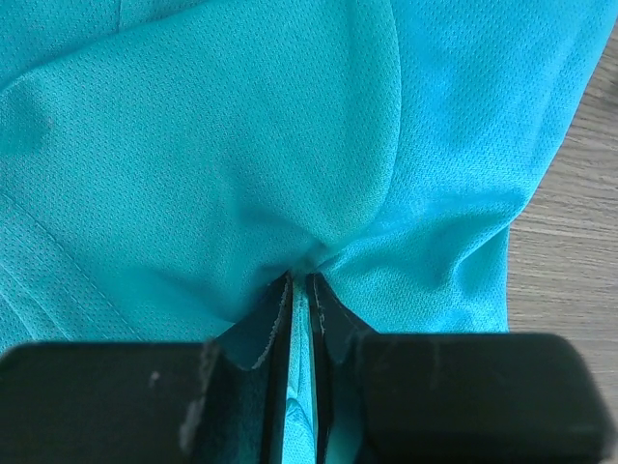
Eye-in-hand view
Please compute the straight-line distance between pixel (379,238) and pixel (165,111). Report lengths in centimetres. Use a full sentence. Taking depth into account, pixel (379,238) and pixel (165,111) are 8.6 centimetres apart.
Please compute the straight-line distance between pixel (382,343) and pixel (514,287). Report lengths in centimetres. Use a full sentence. Taking depth into account, pixel (382,343) and pixel (514,287) are 18.4 centimetres apart.
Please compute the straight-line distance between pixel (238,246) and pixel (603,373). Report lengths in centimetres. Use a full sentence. Taking depth into account, pixel (238,246) and pixel (603,373) are 25.9 centimetres apart.
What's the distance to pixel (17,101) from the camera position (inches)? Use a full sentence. Pixel (17,101) has a depth from the camera of 4.1 inches.
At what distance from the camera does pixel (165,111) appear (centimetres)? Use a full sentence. The range from the camera to pixel (165,111) is 11.4 centimetres.
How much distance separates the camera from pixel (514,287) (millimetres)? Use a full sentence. The estimated depth of pixel (514,287) from the camera is 190 millimetres.
